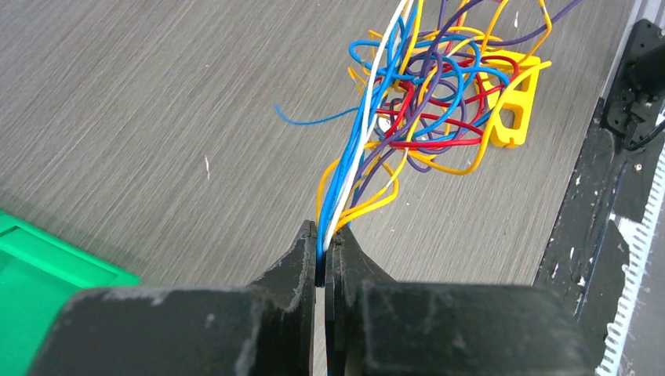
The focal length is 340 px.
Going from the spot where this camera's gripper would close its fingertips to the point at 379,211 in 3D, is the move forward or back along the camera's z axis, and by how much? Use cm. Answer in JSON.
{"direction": "forward", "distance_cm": 21.8}

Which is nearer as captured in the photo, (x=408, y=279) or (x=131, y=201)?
(x=131, y=201)

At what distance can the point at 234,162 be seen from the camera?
348 mm

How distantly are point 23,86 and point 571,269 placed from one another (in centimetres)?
61.6

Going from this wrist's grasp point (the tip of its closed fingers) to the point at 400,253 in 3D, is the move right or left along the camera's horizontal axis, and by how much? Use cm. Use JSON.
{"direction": "right", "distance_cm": 7.5}

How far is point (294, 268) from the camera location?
93 millimetres

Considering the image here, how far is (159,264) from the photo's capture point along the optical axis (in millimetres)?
315

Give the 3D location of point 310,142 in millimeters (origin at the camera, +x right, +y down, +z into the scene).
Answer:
(-24, -50, 368)

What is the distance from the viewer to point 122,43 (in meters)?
0.351

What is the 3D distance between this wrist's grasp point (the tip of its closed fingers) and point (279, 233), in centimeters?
20.1

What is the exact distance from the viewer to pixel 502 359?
3.0cm

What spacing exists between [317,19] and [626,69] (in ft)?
1.424

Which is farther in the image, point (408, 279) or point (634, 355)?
point (634, 355)

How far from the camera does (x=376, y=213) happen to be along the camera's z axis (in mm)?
366

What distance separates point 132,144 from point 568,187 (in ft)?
1.653

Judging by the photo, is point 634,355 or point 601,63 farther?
point 601,63

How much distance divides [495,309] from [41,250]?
1.116 ft

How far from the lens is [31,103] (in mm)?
322

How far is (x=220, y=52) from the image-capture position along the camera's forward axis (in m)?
0.370

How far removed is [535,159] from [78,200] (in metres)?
0.505

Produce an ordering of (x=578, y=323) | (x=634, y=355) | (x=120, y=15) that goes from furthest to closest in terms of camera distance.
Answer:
(x=634, y=355) → (x=120, y=15) → (x=578, y=323)

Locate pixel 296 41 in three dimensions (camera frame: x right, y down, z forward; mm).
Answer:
(-41, -169, 390)

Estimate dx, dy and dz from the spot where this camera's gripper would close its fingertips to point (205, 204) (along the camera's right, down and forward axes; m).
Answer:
(-0.122, -0.003, 0.185)

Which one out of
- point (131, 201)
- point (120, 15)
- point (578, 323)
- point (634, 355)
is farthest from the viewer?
point (634, 355)

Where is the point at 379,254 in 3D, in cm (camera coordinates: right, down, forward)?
(5.0, 7.0, 35.7)

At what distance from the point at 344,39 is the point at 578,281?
397 mm

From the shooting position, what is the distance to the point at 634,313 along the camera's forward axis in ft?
1.305
